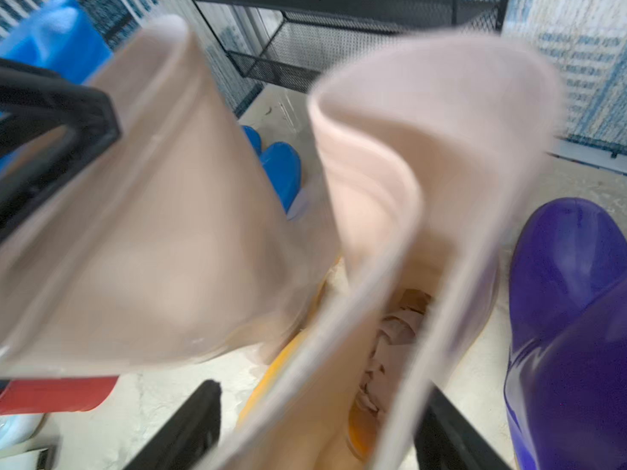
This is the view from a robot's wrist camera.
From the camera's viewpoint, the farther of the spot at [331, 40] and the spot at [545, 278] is the spot at [331, 40].
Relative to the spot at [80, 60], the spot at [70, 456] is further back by 17 cm.
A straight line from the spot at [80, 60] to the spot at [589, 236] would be 41 cm long.
